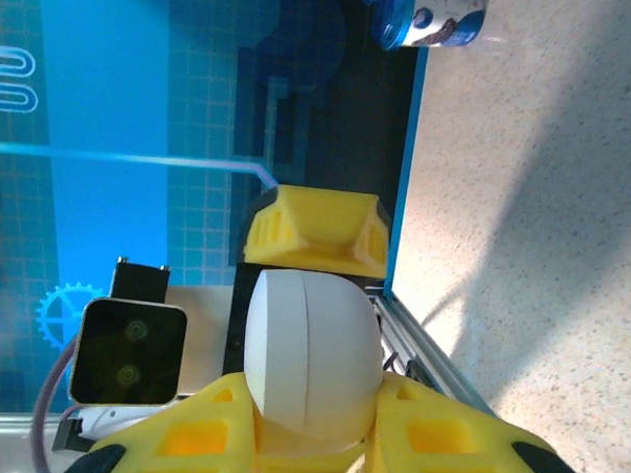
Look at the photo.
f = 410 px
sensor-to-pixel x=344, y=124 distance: 0.73 m
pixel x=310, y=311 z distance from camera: 0.08 m
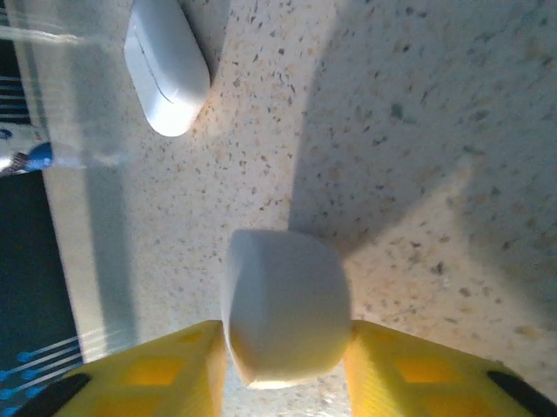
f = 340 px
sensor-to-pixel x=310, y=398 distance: 0.13 m
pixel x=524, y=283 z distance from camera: 0.07 m
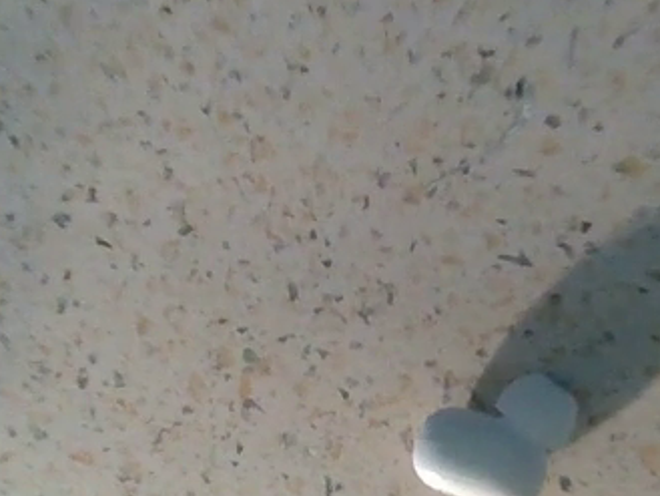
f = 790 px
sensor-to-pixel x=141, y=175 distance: 0.16 m
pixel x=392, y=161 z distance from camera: 0.14 m
